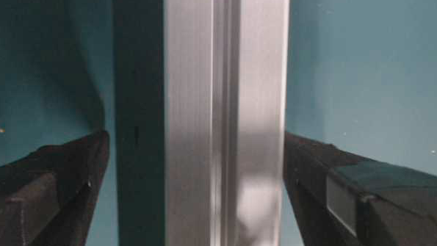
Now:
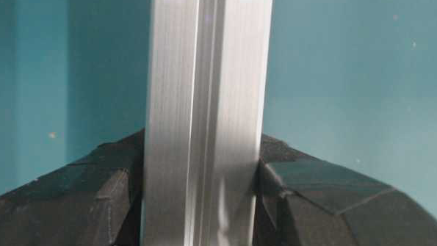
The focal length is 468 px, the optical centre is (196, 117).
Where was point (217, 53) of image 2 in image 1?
moved
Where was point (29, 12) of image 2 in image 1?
out of view
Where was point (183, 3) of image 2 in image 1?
moved
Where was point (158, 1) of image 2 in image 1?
moved
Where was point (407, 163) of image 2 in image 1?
out of view
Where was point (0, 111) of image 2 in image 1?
out of view
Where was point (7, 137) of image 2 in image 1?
out of view
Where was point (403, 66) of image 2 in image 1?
out of view
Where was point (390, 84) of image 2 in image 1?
out of view
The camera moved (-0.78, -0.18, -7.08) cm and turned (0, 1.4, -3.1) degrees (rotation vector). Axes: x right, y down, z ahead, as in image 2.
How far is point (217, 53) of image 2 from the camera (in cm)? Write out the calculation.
In image 1: it moved, so can't triangulate
Depth by eye: about 11.3 cm
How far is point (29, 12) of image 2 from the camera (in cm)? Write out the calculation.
In image 1: out of view, so can't triangulate
Depth by eye: about 22.2 cm
